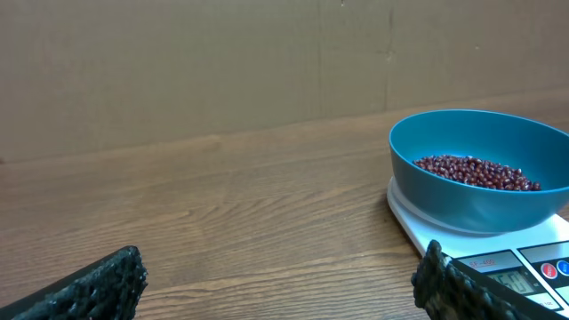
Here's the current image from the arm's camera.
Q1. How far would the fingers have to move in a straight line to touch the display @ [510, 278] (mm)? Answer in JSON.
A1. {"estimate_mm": 254}

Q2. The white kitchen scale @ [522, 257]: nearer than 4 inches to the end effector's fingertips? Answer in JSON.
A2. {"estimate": false}

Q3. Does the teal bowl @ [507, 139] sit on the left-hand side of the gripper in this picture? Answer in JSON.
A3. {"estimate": false}

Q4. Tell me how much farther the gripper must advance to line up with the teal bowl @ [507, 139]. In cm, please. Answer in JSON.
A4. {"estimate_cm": 23.4}

